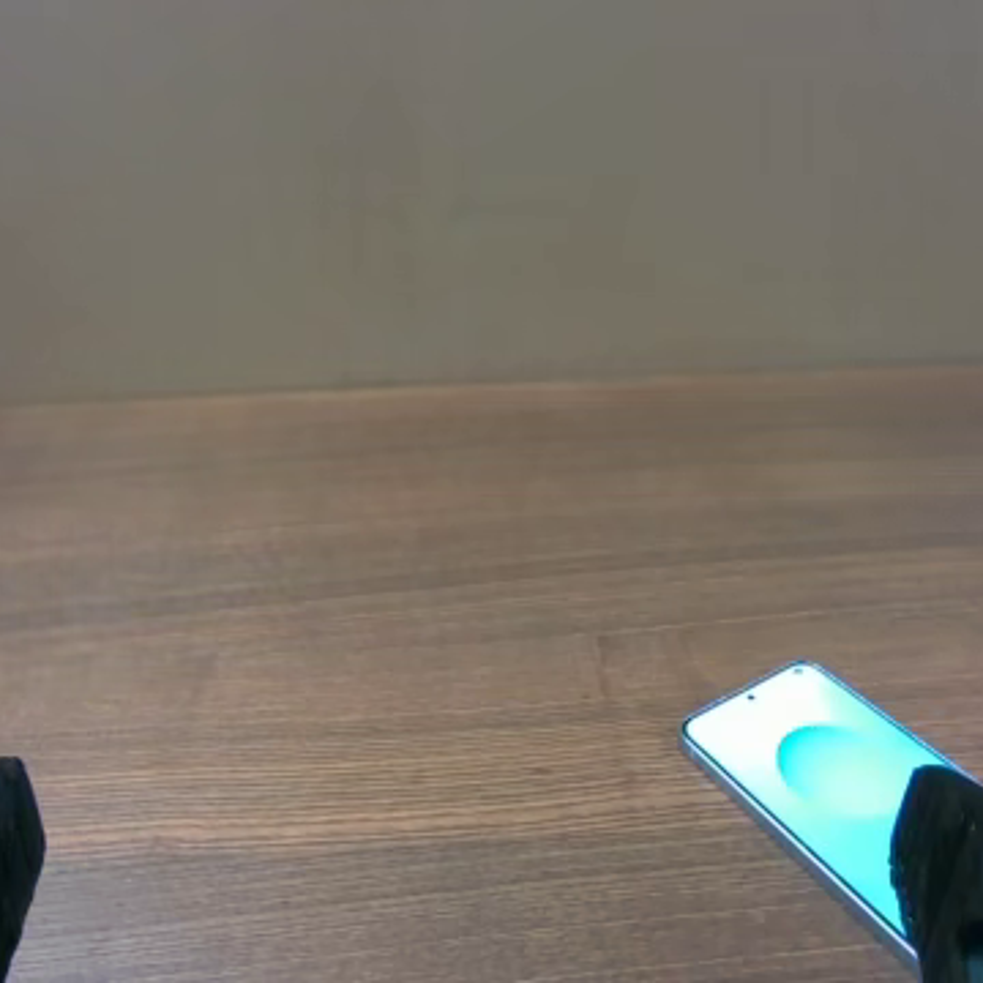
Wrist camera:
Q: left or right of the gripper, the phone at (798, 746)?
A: Pretty sure it's right.
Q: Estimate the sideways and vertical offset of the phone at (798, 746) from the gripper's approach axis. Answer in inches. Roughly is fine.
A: Move 4 inches to the right and 6 inches down.
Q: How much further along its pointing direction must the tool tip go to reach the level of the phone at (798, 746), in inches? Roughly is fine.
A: About 7 inches, forward only.
